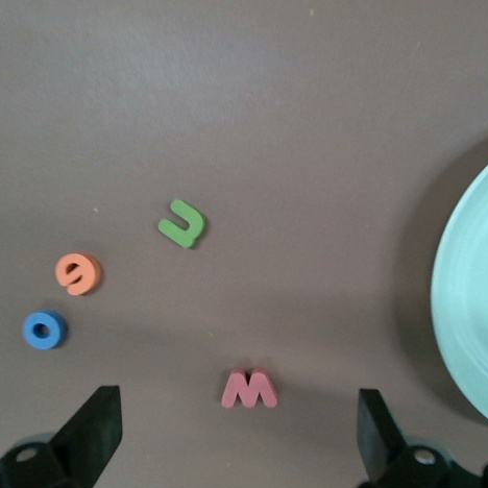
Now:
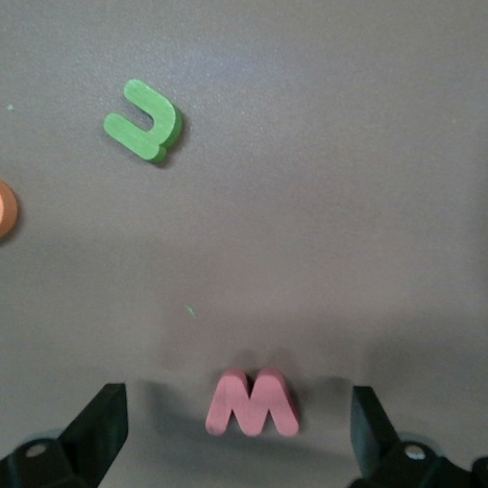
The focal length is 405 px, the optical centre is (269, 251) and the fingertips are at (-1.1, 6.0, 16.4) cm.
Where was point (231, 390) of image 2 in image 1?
[237, 381]
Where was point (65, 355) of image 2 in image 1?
[131, 361]
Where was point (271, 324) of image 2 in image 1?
[260, 342]
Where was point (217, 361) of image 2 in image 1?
[227, 363]
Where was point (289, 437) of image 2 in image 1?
[271, 408]
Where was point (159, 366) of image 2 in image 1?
[191, 367]
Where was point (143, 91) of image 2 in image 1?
[182, 207]
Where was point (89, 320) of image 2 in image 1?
[146, 340]
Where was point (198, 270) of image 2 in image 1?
[215, 310]
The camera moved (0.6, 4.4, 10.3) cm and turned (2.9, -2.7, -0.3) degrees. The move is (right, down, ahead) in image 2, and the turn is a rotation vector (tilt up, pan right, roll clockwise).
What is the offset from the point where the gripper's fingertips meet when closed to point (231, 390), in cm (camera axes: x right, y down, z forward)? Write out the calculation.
Match in image 1: (237, 381)
Lens distortion: small
Corrected for the turn = (237, 381) rotated by (-2.9, 2.7, 0.3) degrees = (255, 404)
Disparity in x = 255 - 231 = 24 px
Pixels from centre = 255 - 269 = -14 px
Depth = (focal length · move right - pixels from centre · move ahead) / disparity = (405 · 0.6 - (-14) · 10.3) / 24 = (243 - (-144.2)) / 24 = 387.2 / 24 = 16.1 cm
Right of the camera = (x - centre x) · depth / focal length = (231 - 269) · 16.1 / 405 = -1.5 cm
Down from the camera = (y - centre y) · depth / focal length = (390 - 251) · 16.1 / 405 = 5.5 cm
Offset = (right, down, depth) - fingertips = (-1.5, 5.5, 16.1) - (-1.1, 6.0, 16.4) = (-0.4, -0.5, -0.3) cm
If I closed now, would that point be between the fingertips? yes
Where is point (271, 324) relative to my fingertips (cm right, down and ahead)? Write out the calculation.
Match in image 1: (260, 342)
Lens distortion: small
Corrected for the turn = (260, 342) rotated by (-2.9, 2.7, 0.3) degrees = (279, 364)
Disparity in y = 364 - 324 = 40 px
Pixels from centre = 364 - 251 = 113 px
Depth = (focal length · move down - pixels from centre · move ahead) / disparity = (405 · 4.4 - 113 · 10.3) / 40 = (1782 - 1163.9) / 40 = 618.1 / 40 = 15.5 cm
Right of the camera = (x - centre x) · depth / focal length = (271 - 269) · 15.5 / 405 = 0.1 cm
Down from the camera = (y - centre y) · depth / focal length = (324 - 251) · 15.5 / 405 = 2.8 cm
Offset = (right, down, depth) - fingertips = (0.1, 2.8, 15.5) - (-1.1, 6.0, 16.4) = (1.2, -3.2, -0.9) cm
If I closed now, would that point be between the fingertips? no
